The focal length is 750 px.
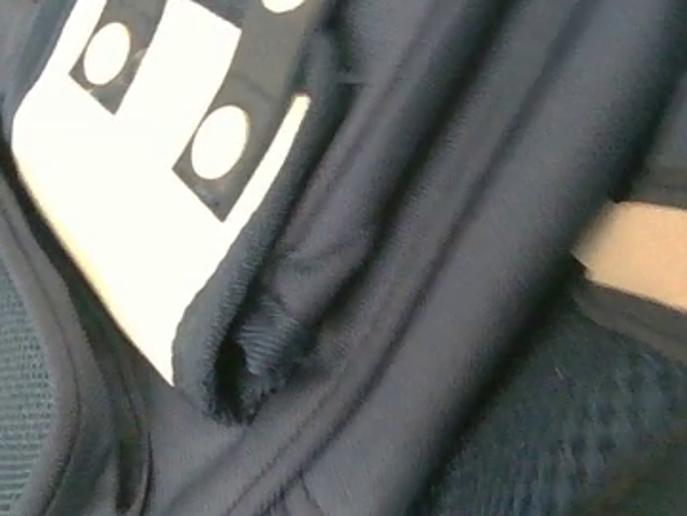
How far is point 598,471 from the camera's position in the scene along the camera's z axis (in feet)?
0.248

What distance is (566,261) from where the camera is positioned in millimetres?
87

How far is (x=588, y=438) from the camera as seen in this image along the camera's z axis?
7.7cm

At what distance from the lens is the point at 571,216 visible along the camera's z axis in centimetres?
8.7

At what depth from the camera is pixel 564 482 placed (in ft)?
0.254

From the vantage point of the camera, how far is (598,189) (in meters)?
0.087

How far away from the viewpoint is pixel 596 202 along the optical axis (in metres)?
0.087
